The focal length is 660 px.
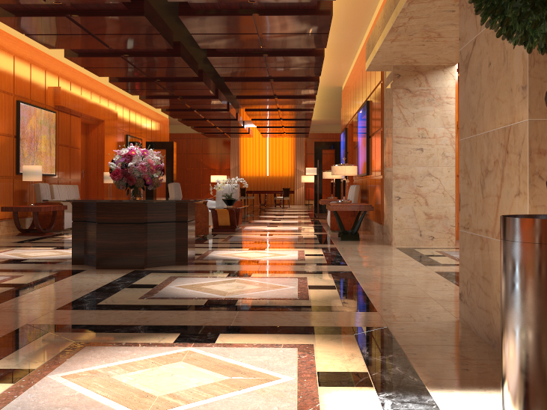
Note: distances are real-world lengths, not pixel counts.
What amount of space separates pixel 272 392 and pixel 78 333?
164 centimetres

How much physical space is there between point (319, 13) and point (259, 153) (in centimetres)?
2545

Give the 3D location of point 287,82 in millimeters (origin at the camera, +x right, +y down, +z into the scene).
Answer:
(325, -2796, 15059)

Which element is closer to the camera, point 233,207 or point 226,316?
point 226,316

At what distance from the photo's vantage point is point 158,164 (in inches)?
311

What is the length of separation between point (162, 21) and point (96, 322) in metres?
7.18

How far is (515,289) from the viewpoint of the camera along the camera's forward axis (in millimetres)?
2001

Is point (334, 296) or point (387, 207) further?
point (387, 207)

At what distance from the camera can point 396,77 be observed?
32.7 ft

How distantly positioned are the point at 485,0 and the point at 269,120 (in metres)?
21.8

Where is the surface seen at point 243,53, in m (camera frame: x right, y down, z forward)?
(-0.55, -2.78, 12.09)

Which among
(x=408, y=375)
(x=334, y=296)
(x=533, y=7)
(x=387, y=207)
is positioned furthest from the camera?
(x=387, y=207)

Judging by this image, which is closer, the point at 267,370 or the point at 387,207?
the point at 267,370

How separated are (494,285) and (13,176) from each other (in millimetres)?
11271

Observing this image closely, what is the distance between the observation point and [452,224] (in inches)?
393

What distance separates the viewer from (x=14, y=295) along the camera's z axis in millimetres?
5389

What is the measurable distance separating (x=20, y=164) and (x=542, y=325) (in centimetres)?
1263

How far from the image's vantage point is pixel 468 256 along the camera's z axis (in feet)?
13.7

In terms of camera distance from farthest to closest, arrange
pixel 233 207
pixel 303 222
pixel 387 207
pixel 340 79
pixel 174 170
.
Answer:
pixel 174 170 > pixel 340 79 > pixel 303 222 > pixel 233 207 > pixel 387 207

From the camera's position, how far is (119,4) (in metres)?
9.02

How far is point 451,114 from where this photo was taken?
32.6 feet

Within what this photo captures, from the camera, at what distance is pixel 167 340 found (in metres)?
3.82

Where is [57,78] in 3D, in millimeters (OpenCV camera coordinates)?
(-4951, -2916, 15200)
